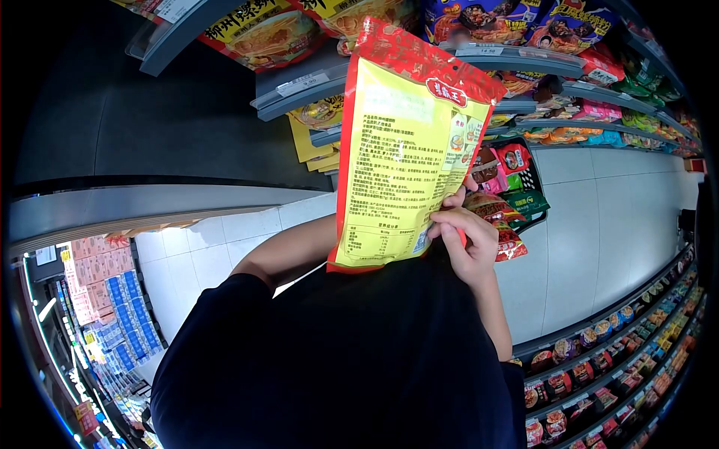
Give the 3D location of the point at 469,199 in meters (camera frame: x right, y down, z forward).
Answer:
(0.390, -0.123, 0.764)

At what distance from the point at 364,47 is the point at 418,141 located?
0.306ft

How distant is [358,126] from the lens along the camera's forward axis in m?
0.18

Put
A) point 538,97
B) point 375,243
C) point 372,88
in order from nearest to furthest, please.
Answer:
point 372,88 → point 375,243 → point 538,97

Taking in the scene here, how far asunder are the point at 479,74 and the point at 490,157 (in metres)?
0.56

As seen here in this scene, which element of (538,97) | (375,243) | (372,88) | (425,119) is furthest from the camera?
(538,97)

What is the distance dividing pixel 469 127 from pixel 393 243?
0.500ft

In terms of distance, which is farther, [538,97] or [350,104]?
[538,97]

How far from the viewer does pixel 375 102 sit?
16.1cm

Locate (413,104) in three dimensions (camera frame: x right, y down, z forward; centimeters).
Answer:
(4.3, -10.7, 16.7)

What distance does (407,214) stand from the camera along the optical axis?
22.8 centimetres

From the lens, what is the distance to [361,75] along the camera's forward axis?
0.15m

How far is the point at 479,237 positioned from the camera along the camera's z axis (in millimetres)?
239

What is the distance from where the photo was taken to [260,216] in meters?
1.60

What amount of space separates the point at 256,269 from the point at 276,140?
69.6 centimetres

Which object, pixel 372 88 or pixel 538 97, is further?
pixel 538 97

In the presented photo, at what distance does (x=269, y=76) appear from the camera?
40.6 cm

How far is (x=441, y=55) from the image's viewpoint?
0.516 feet

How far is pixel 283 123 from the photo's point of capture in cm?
79.5

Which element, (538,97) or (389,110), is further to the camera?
(538,97)

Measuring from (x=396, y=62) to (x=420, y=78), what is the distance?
0.096 ft

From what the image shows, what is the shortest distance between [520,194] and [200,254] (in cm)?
241.1

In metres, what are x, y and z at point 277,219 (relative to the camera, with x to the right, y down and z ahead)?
(-0.593, -0.096, 1.532)
